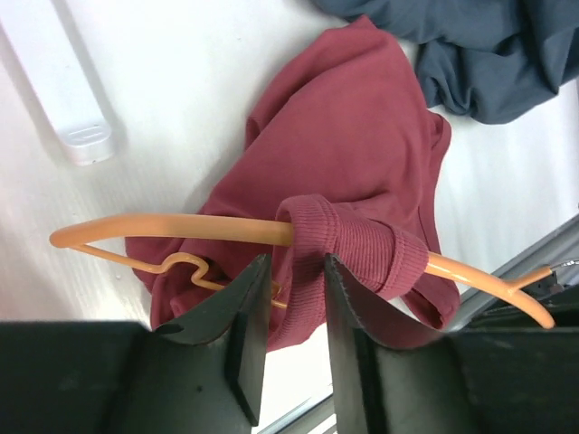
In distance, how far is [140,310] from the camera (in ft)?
0.813

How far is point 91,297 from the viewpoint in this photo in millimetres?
232

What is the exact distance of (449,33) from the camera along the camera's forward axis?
344 mm

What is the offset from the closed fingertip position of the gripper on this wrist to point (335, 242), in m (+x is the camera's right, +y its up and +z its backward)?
(0.016, 0.008, 0.000)

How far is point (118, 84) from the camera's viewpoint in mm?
236

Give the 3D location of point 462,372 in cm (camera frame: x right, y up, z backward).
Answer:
(1.5, -1.4, -3.1)

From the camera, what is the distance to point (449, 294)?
1.144 ft

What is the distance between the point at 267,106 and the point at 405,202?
165mm

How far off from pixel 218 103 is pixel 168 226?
15.6 cm

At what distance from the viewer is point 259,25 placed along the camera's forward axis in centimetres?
28.4

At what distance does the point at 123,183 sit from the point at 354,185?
0.177 m

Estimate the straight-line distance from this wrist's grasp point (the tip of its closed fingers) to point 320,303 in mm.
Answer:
23

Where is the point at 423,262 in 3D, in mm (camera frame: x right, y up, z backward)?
(60, -21, -163)

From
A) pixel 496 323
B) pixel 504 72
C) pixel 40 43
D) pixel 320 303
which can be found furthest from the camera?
pixel 504 72

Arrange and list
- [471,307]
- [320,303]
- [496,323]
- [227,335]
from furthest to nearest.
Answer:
[471,307]
[496,323]
[320,303]
[227,335]

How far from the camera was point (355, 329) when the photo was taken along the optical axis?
2.88 inches

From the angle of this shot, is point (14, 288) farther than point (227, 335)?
Yes

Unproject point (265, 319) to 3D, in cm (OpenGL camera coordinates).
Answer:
(-1.0, -3.5, -12.0)

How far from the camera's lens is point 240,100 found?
27.9 centimetres

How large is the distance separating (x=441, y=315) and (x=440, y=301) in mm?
13

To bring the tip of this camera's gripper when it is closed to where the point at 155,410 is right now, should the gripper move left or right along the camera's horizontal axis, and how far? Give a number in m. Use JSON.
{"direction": "left", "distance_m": 0.017}

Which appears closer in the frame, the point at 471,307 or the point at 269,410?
the point at 269,410

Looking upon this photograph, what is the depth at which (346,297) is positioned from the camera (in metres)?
0.096

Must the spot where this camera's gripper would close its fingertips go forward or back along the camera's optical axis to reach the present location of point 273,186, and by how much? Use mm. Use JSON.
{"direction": "forward", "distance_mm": 115}

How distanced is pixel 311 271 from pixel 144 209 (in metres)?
0.152

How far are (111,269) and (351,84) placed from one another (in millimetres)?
228

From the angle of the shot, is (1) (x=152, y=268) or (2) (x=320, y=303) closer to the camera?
(2) (x=320, y=303)
